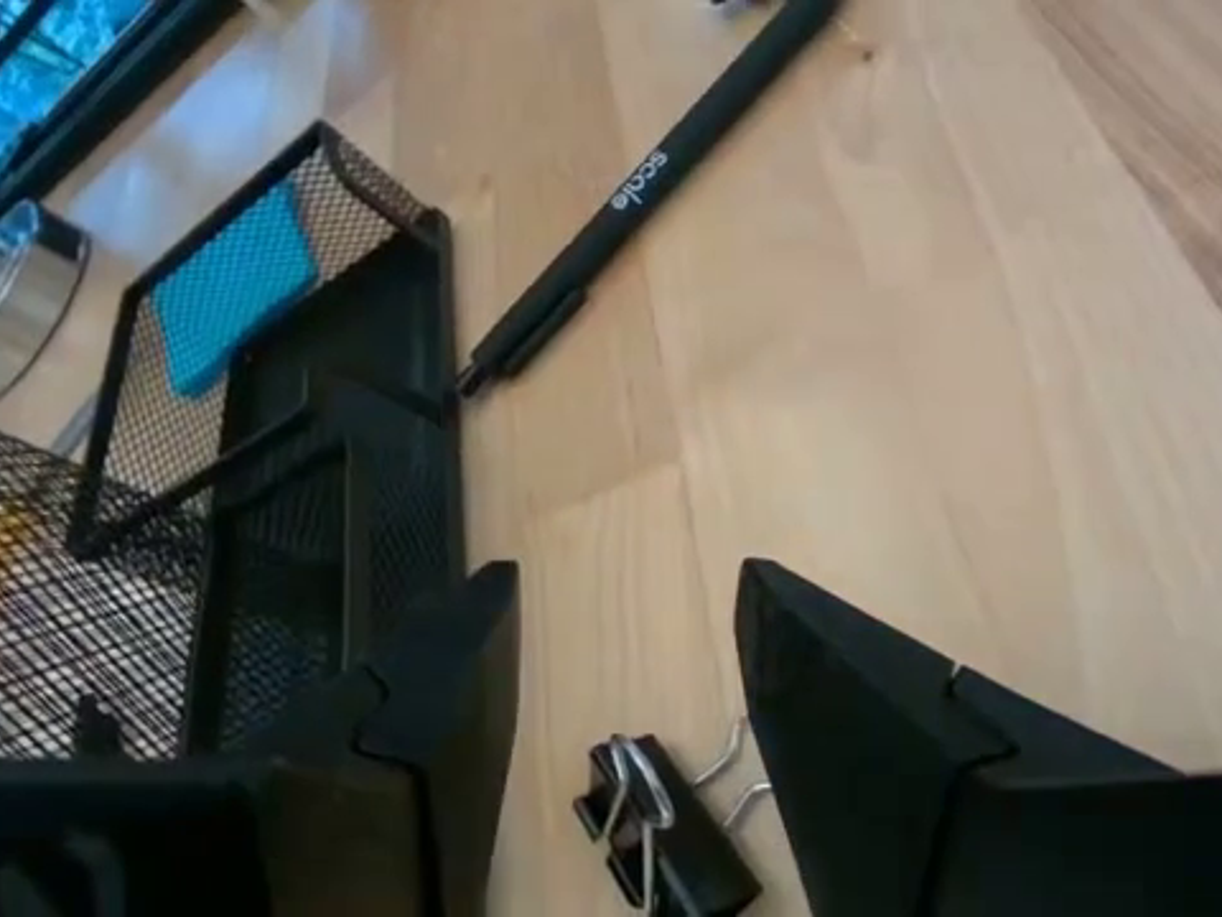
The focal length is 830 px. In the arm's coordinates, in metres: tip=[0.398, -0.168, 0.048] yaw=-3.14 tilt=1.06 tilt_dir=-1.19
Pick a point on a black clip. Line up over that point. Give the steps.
Black clip: at (658, 813)
Where the gripper would land: (762, 713)
Gap right in the picture ≈ -0.020 m
Gap up in the picture ≈ -0.016 m
Picture right, in the arm's axes = (cos(yaw), sin(yaw)) = (cos(-3.14), sin(-3.14)) = (-1.000, -0.002)
Picture up, in the arm's axes = (-sin(yaw), cos(yaw)) = (0.002, -1.000)
Move = gap right × picture right + gap up × picture up = -0.020 × (-1.000, -0.002) + (-0.016) × (0.002, -1.000) = (0.020, 0.016) m
New position = tip + move = (0.398, -0.168) + (0.020, 0.016) = (0.418, -0.152) m
Distance to move = √(0.020² + 0.016²) = 0.026 m
Lined up before the move (within 0.02 m)? 0.026 ≥ 0.02, so no
